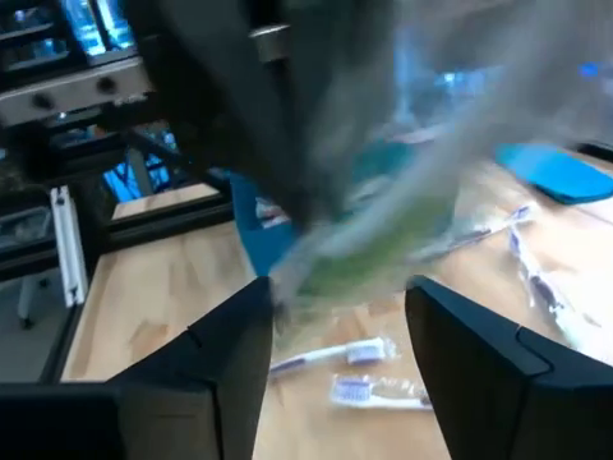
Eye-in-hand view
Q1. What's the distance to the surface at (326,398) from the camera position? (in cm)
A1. The distance between the lens and the surface at (326,398) is 31.5 cm.

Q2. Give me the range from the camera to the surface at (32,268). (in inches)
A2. Seen from the camera, the surface at (32,268) lies at a depth of 21.9 in.

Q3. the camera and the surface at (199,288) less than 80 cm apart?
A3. Yep

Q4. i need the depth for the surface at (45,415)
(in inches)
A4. The camera is separated from the surface at (45,415) by 1.4 in.

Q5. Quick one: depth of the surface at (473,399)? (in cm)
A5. The depth of the surface at (473,399) is 7.4 cm.

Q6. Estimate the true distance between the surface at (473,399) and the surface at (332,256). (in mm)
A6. The surface at (473,399) and the surface at (332,256) are 54 mm apart.

